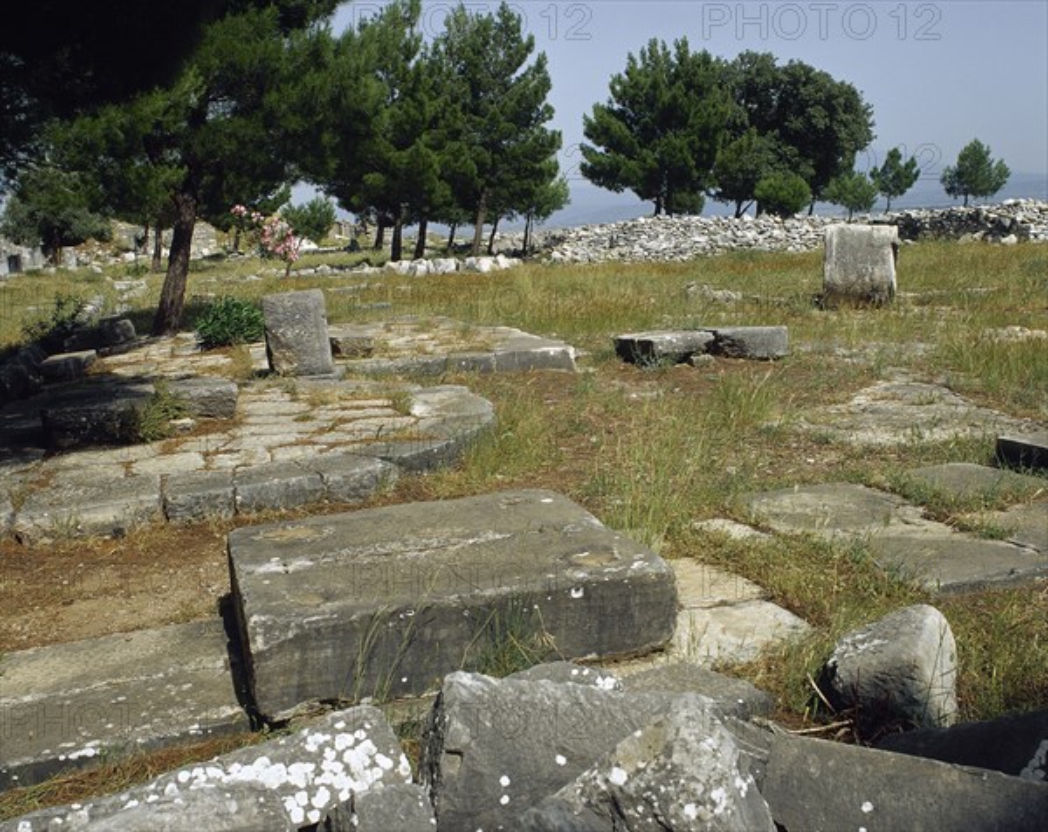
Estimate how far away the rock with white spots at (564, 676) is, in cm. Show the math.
Endpoints: (512, 673), (620, 685)
Actual span ~ 27.5 cm
Span in pixels = sqrt((620 - 512)**2 + (685 - 673)**2) = 109 px
Focal length ~ 1040 px
Depth = focal length * actual span / span in pixels = 1040 * 27.5 / 109 = 262.4 cm
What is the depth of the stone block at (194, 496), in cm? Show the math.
Endpoints: (162, 496), (235, 496)
Actual span ~ 33.8 cm
Span in pixels = 235 - 162 = 73 px
Depth = focal length * actual span / span in pixels = 1040 * 33.8 / 73 = 481.5 cm
